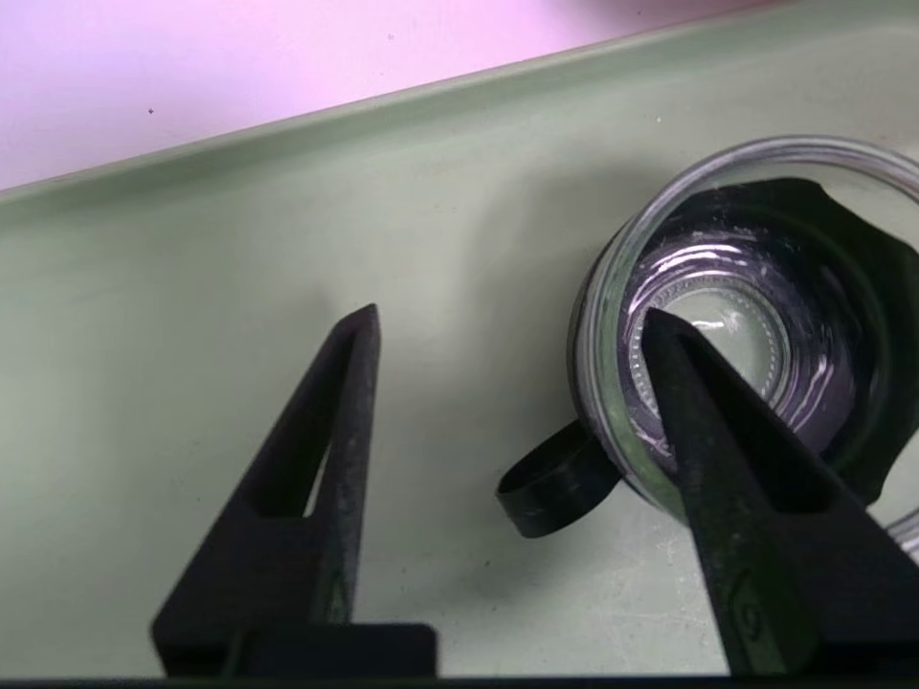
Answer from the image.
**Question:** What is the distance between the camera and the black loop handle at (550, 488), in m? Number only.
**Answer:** 0.123

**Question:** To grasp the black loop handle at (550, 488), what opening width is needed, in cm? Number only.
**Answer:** 1.8

